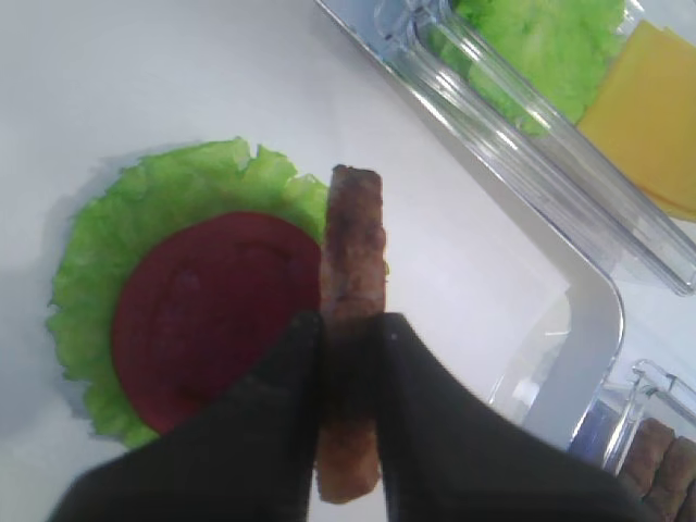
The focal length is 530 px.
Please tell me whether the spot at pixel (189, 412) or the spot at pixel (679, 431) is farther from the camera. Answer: The spot at pixel (679, 431).
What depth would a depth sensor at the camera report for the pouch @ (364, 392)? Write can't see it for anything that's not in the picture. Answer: can't see it
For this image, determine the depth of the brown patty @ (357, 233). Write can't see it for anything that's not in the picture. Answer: 4.8 in.
